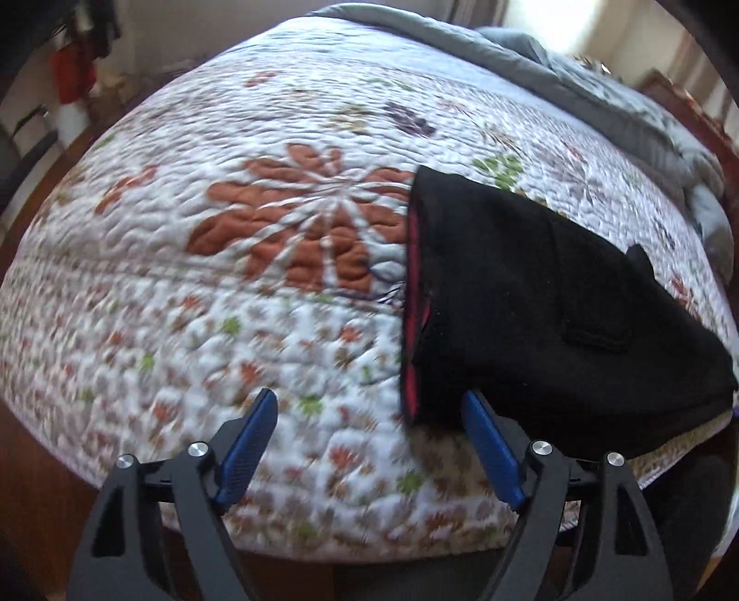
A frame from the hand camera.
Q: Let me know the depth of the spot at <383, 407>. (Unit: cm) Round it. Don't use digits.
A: fourteen centimetres
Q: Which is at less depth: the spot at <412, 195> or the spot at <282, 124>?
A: the spot at <412, 195>
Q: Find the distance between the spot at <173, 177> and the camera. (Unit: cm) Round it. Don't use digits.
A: nineteen centimetres
